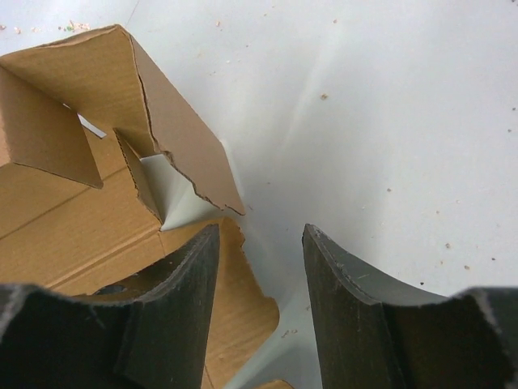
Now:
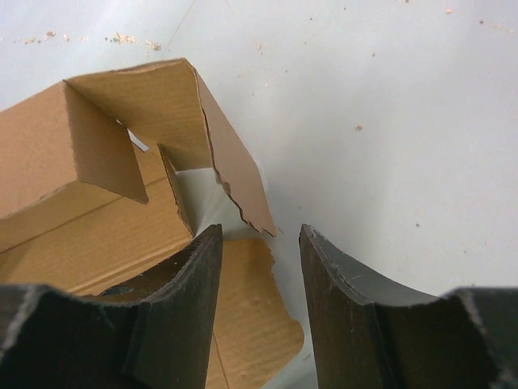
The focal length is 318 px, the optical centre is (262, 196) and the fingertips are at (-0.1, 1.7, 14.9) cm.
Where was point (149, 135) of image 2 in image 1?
[102, 119]
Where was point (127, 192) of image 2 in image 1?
[76, 176]
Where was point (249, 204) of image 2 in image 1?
[206, 179]
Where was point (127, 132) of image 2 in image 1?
[77, 117]
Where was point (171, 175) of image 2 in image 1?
[131, 160]
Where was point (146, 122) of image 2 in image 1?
[95, 104]
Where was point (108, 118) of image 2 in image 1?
[53, 102]
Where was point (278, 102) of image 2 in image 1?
[241, 79]
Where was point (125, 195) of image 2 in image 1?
[75, 180]
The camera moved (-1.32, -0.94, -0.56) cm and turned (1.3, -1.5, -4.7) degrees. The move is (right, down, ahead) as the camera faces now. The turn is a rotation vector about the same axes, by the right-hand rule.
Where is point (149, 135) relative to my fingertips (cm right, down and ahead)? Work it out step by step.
In image 1: (102, 119)
Lens distortion: small
Without the rotation = (102, 119) rotated by (-1.3, 1.5, 4.7) degrees = (120, 115)
Shift in x = 120 - 149 = -29 px
Pixels from centre = 120 - 262 = -142 px
Depth = (focal length · move right - pixels from centre · move ahead) / shift = (318 · (-1.32) - (-142) · (-0.56)) / (-29) = (-419.76 - 79.52) / (-29) = -499.28 / (-29) = 17.2 cm
Right of the camera = (x - centre x) · depth / focal length = (149 - 262) · 17.2 / 318 = -6.1 cm
Down from the camera = (y - centre y) · depth / focal length = (135 - 196) · 17.2 / 318 = -3.3 cm
Offset = (right, down, depth) - fingertips = (-6.1, -3.3, 17.2) - (-0.1, 1.7, 14.9) = (-6.0, -5.0, 2.3) cm
Between the fingers? no
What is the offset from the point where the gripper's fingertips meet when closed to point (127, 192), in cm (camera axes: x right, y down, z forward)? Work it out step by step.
In image 1: (76, 176)
Lens distortion: small
Without the rotation = (76, 176) rotated by (-1.3, 1.5, 4.7) degrees = (89, 169)
Shift in x = 89 - 127 = -38 px
Pixels from centre = 89 - 262 = -173 px
Depth = (focal length · move right - pixels from centre · move ahead) / shift = (318 · (-1.32) - (-173) · (-0.56)) / (-38) = (-419.76 - 96.88) / (-38) = -516.64 / (-38) = 13.6 cm
Right of the camera = (x - centre x) · depth / focal length = (127 - 262) · 13.6 / 318 = -5.8 cm
Down from the camera = (y - centre y) · depth / focal length = (192 - 196) · 13.6 / 318 = -0.2 cm
Offset = (right, down, depth) - fingertips = (-5.8, -0.2, 13.6) - (-0.1, 1.7, 14.9) = (-5.7, -1.9, -1.3) cm
Between the fingers? no
